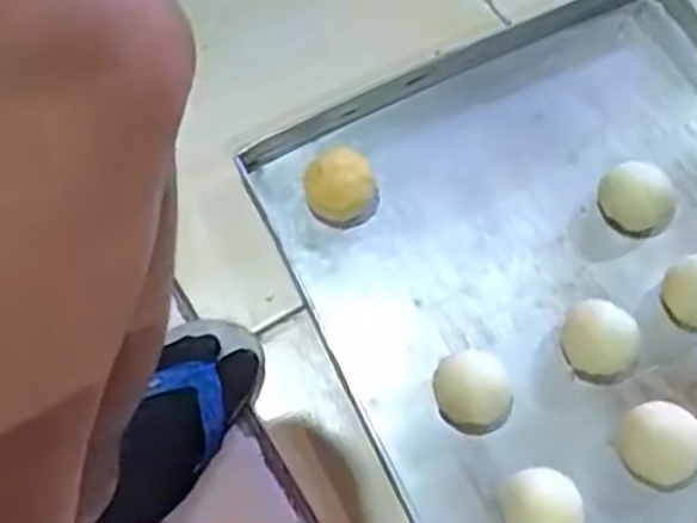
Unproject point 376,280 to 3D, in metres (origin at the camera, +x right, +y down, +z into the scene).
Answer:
(0.024, 0.016, 0.715)

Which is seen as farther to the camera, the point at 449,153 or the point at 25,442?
the point at 449,153

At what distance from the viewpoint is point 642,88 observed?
77.8cm

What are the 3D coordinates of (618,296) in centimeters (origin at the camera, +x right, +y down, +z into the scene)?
(22.5, 2.9, 70.4)

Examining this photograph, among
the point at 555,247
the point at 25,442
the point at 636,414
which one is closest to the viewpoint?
the point at 25,442

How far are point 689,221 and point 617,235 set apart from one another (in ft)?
0.209

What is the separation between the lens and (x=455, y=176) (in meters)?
0.762

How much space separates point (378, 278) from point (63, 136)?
47.5 centimetres

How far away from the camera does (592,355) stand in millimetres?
678

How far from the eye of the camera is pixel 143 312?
1.175 ft

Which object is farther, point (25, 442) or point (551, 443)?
point (551, 443)

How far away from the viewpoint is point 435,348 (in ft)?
2.261

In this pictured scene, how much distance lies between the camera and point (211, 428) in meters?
0.632

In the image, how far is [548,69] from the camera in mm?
787

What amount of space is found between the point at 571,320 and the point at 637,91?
23.7cm

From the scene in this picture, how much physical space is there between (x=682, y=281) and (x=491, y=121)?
219mm

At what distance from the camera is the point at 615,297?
70.5 centimetres

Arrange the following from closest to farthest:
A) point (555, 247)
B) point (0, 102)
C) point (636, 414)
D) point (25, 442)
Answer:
point (0, 102), point (25, 442), point (636, 414), point (555, 247)

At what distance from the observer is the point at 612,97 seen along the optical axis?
776 mm

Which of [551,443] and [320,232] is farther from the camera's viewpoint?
[320,232]

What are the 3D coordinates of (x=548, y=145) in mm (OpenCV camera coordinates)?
(183, -106, 772)

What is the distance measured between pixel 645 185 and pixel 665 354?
0.463 ft

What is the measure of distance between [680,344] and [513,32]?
0.322m
